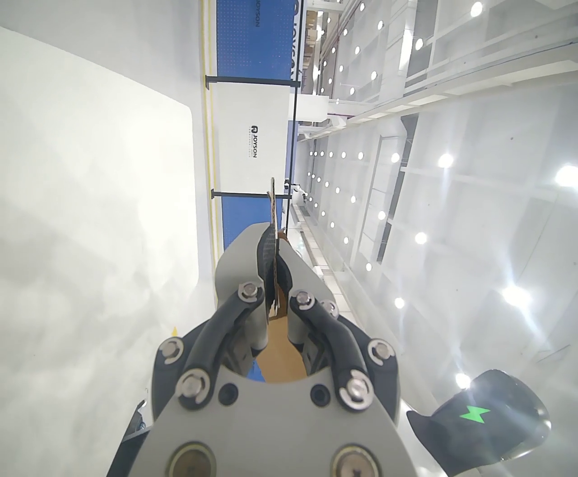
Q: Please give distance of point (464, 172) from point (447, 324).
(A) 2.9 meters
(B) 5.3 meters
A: (A) 2.9 meters
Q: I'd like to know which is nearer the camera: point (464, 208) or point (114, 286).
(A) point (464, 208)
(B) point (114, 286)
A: (B) point (114, 286)
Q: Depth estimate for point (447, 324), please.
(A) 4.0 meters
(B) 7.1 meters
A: (A) 4.0 meters
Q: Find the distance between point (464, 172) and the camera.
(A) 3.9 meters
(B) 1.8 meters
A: (A) 3.9 meters
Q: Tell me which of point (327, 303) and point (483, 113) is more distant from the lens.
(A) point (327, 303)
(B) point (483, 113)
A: (B) point (483, 113)
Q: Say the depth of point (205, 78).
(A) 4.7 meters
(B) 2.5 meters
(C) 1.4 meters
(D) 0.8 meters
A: (B) 2.5 meters
